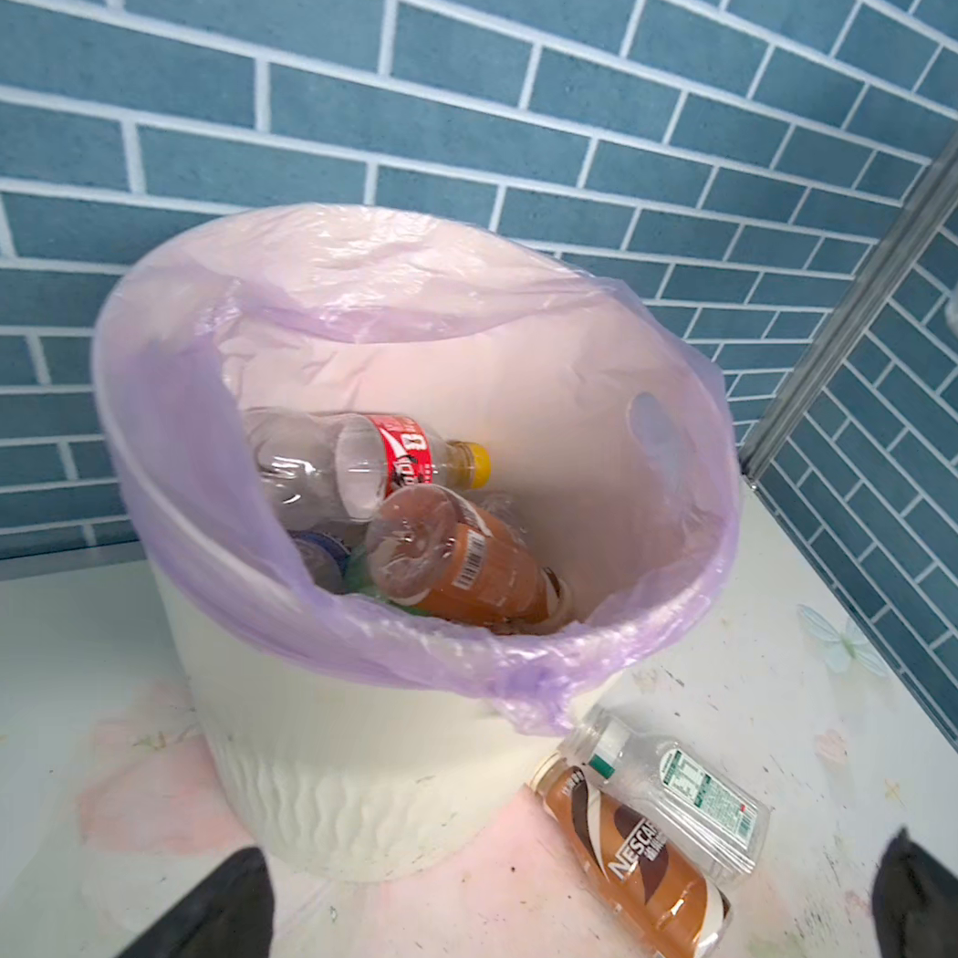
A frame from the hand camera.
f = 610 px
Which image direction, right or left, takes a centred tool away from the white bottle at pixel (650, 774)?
Left

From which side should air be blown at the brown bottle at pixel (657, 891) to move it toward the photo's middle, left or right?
Right

